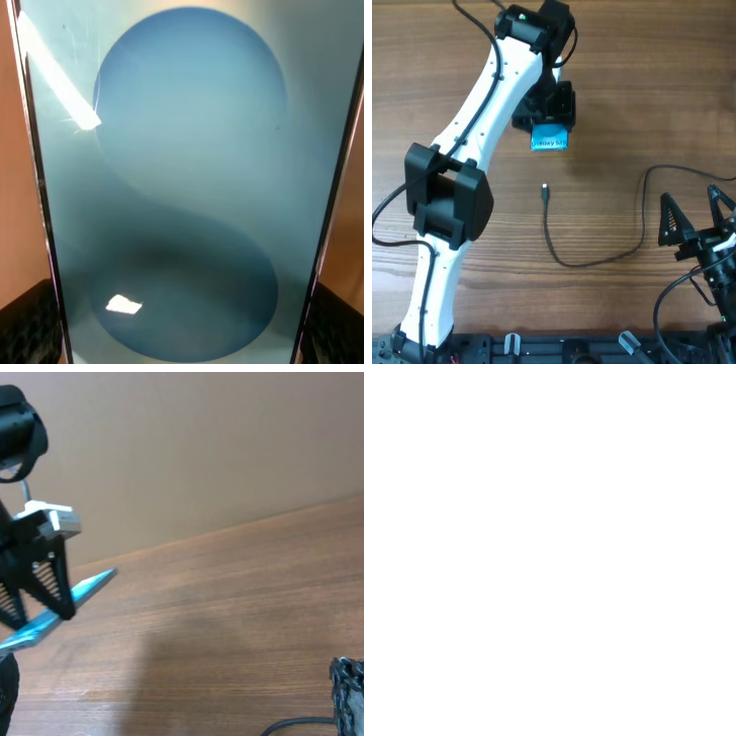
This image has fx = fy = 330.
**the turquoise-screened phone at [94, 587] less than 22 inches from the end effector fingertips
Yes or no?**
yes

